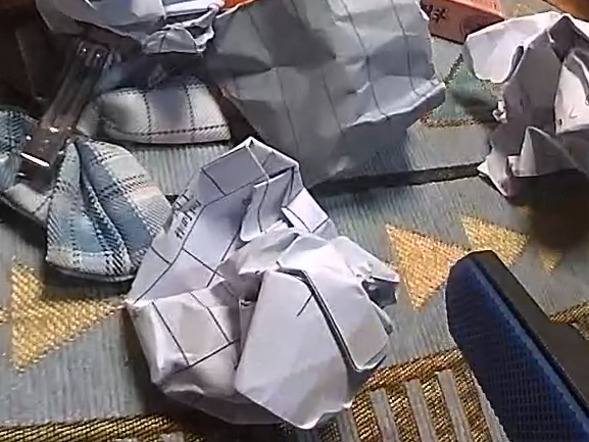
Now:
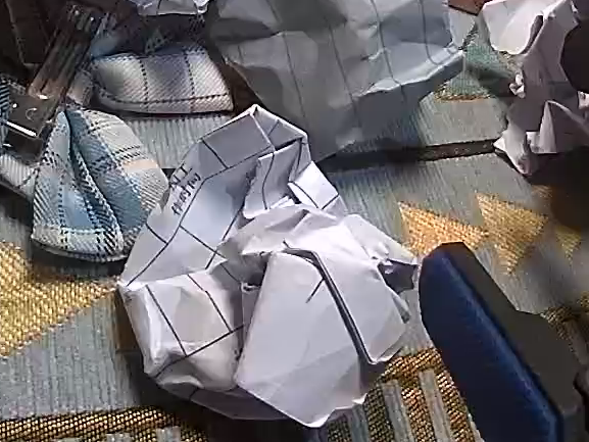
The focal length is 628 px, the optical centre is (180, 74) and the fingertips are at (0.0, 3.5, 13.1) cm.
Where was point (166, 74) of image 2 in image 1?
[168, 106]
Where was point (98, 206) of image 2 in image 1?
[107, 230]
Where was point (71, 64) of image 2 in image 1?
[80, 99]
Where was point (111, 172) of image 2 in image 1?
[118, 198]
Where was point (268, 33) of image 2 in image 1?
[263, 68]
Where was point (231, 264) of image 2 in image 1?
[229, 282]
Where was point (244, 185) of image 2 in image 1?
[241, 210]
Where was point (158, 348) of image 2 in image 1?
[163, 359]
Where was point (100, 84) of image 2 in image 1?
[106, 116]
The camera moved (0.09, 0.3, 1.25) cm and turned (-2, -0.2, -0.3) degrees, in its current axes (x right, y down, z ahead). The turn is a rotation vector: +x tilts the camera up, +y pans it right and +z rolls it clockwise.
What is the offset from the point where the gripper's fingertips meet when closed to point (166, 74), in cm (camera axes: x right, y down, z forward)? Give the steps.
In image 1: (168, 106)
Lens distortion: small
Corrected for the turn = (168, 106) rotated by (2, 0.2, 0.3) degrees = (170, 84)
Shift in y = 84 − 74 = 10 px
Pixels from centre = 84 − 74 = 10 px
Depth = (focal length × move down − pixels from centre × move ahead) ÷ shift = (628 × 0.3 − 10 × 1.25) ÷ 10 = (188.4 − 12.5) ÷ 10 = 175.9 ÷ 10 = 17.6 cm
Right of the camera = (x − centre x) × depth ÷ focal length = (166 − 180) × 17.6 ÷ 628 = -0.4 cm
Down from the camera = (y − centre y) × depth ÷ focal length = (74 − 74) × 17.6 ÷ 628 = 0.0 cm
From the fingertips = (right, down, depth) − fingertips = (-0.4, 0.0, 17.6) − (0.0, 3.5, 13.1) = (-0.4, -3.5, 4.5) cm
Would the fingertips close on that exact spot? no
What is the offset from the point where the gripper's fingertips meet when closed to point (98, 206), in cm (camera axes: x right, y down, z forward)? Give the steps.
In image 1: (107, 230)
Lens distortion: small
Corrected for the turn = (107, 230) rotated by (2, 0.2, 0.3) degrees = (109, 206)
Shift in x = 109 − 98 = 11 px
Pixels from centre = 109 − 180 = -71 px
Depth = (focal length × move right − pixels from centre × move ahead) ÷ shift = (628 × 0.09 − (-71) × 1.25) ÷ 11 = (56.52 − (-88.75)) ÷ 11 = 145.27 ÷ 11 = 13.2 cm
Right of the camera = (x − centre x) × depth ÷ focal length = (98 − 180) × 13.2 ÷ 628 = -1.7 cm
Down from the camera = (y − centre y) × depth ÷ focal length = (206 − 74) × 13.2 ÷ 628 = 2.8 cm
From the fingertips = (right, down, depth) − fingertips = (-1.7, 2.8, 13.2) − (0.0, 3.5, 13.1) = (-1.7, -0.7, 0.1) cm
Would the fingertips close on that exact spot? yes
